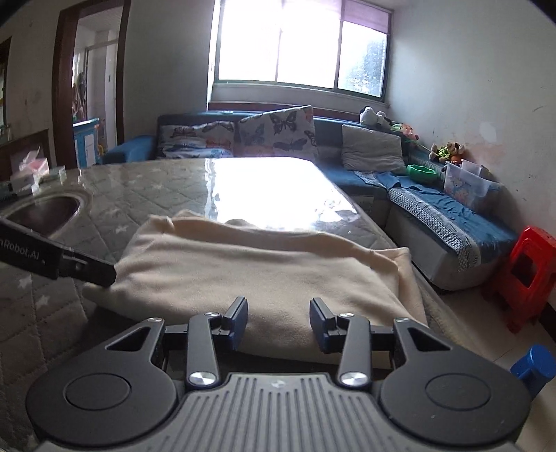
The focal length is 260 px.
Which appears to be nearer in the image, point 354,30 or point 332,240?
point 332,240

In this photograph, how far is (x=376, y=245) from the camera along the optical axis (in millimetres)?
311

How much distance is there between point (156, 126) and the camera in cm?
189.1

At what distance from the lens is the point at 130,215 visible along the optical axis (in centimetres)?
33.3

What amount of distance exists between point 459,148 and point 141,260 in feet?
7.507

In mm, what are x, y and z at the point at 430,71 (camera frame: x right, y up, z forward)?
(1507, 1686, 1800)

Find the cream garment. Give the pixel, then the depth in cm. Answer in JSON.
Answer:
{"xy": [264, 275], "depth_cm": 18.7}

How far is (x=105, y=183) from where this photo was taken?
45.9 centimetres

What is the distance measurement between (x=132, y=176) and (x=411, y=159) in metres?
2.332

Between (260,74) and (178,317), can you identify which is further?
(260,74)

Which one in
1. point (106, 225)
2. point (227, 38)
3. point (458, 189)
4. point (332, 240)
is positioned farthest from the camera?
point (227, 38)

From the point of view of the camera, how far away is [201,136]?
179.7 centimetres

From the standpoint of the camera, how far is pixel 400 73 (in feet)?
7.485

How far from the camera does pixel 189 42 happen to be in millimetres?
1599

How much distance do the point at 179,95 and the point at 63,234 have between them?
205.6 centimetres

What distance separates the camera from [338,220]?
362 millimetres

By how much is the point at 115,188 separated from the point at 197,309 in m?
0.418

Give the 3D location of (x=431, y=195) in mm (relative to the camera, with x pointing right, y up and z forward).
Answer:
(1057, 320, 1535)
